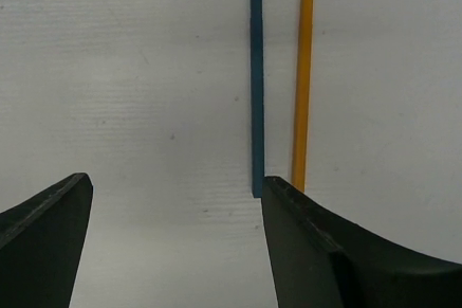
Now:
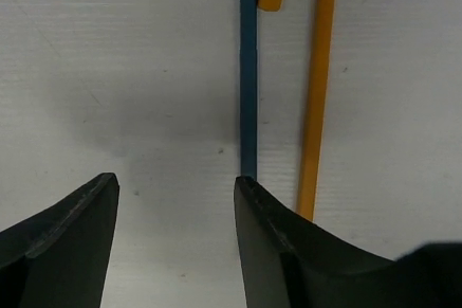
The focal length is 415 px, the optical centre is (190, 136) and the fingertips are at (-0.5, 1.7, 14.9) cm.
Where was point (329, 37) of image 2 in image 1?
[311, 24]
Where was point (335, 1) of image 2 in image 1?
out of view
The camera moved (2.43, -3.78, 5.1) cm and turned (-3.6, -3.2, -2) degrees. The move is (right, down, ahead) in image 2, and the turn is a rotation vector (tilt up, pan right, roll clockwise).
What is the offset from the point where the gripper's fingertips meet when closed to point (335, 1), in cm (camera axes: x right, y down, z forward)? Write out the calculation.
Same point in image 1: out of view, so can't triangulate
Depth ~ 13.0 cm
Right of the camera = (x - centre x) * depth / focal length = (335 - 190) * 13.0 / 415 = 4.5 cm
Down from the camera = (y - centre y) * depth / focal length = (1 - 136) * 13.0 / 415 = -4.2 cm
From the fingertips = (right, down, depth) - fingertips = (4.5, -4.2, 13.0) - (-0.5, 1.7, 14.9) = (5.0, -5.9, -1.9) cm
If I closed now, would that point be between the fingertips? no
